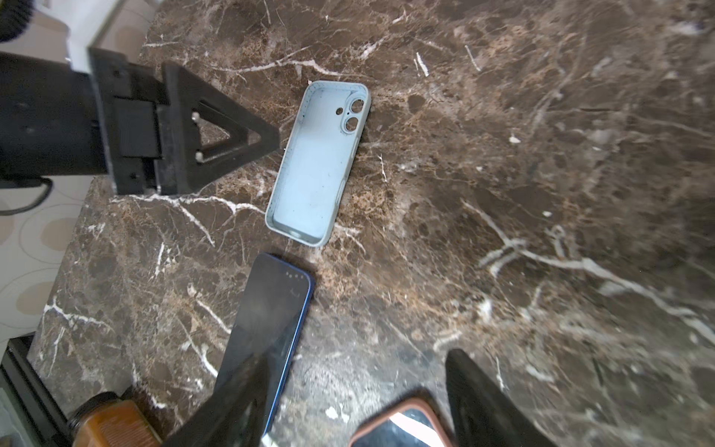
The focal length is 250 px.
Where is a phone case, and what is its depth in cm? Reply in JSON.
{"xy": [324, 140], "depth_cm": 25.1}
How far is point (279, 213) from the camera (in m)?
0.26
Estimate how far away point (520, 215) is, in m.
0.18
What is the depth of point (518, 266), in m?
0.18
